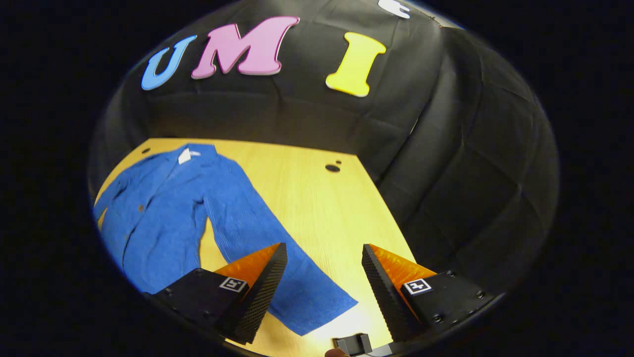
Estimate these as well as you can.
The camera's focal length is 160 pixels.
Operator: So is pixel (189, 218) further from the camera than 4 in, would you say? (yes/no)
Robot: yes
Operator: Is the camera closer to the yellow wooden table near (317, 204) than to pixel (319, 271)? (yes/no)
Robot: no
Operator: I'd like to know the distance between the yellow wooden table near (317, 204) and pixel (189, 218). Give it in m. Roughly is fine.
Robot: 0.29 m
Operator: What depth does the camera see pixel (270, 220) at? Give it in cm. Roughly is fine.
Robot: 29 cm
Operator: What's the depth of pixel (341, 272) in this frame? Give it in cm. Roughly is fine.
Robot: 23 cm
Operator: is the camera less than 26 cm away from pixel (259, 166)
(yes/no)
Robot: no
